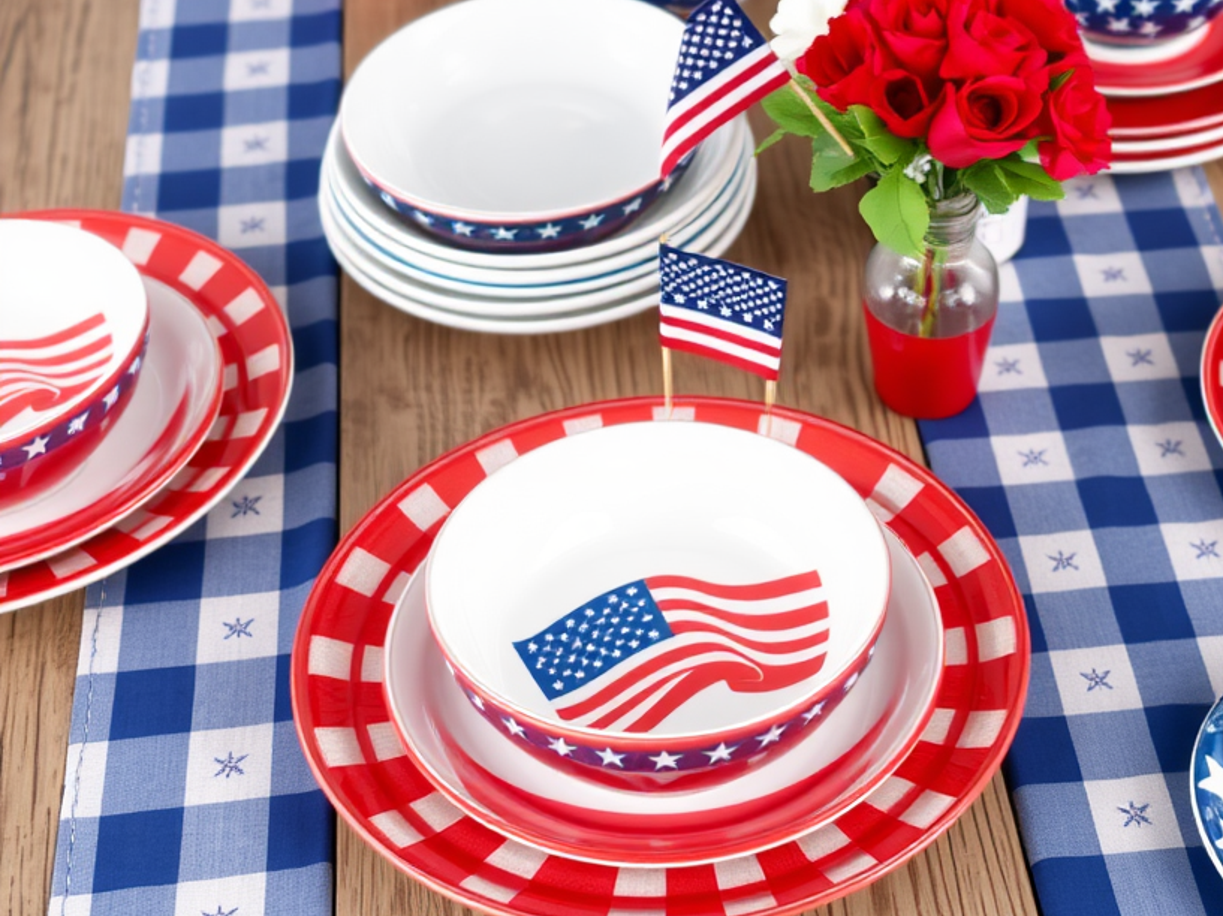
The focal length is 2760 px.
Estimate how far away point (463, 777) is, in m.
1.227
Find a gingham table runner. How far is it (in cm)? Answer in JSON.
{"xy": [225, 591], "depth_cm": 135.8}
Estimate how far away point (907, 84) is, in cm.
125.7
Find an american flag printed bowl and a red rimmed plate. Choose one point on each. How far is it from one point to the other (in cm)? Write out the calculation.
American flag printed bowl: pixel (659, 597), depth ≈ 130.1 cm
Red rimmed plate: pixel (653, 888), depth ≈ 120.1 cm
Gap across the image ≈ 11.3 cm
Depth gap = 130.1 − 120.1 = 10.0 cm
Distance = √(gap across the image² + depth gap²) = √(11.3² + 10.0²) = 15.1 cm
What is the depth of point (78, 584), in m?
1.325
